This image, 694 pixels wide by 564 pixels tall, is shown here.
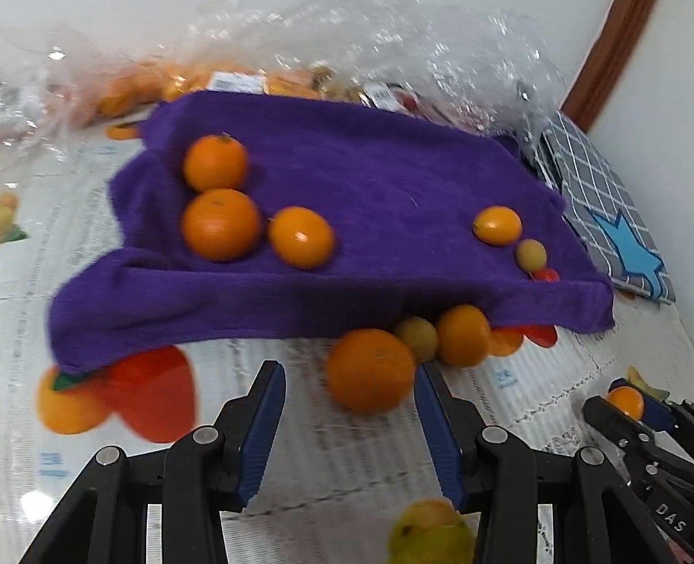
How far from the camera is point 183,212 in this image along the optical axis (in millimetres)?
180

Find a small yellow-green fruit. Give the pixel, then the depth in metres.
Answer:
[418, 337], 0.165 metres

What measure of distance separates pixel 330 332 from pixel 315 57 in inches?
12.51

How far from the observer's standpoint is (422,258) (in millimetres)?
226

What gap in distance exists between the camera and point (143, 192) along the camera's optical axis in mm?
155

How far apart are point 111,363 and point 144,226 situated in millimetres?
68

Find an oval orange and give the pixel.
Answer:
[497,225]

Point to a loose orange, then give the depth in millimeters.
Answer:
[371,371], 139 millimeters

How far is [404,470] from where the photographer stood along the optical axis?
0.458 feet

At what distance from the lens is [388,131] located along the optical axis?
0.31m

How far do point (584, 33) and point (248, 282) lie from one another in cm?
74.5

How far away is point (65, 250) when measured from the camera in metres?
0.16

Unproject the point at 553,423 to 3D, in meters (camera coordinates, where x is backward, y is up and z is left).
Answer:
(-0.173, -0.089, -0.129)

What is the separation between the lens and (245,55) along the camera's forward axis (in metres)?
0.29

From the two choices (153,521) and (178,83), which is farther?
(178,83)

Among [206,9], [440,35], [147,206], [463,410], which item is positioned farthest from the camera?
[440,35]

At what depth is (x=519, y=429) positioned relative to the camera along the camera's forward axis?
0.17m

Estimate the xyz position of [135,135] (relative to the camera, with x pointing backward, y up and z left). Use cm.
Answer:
(-23.9, 12.8, 18.6)

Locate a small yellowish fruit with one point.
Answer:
(531, 254)

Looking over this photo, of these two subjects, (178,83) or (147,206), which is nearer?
(147,206)

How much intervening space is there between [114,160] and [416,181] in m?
0.26
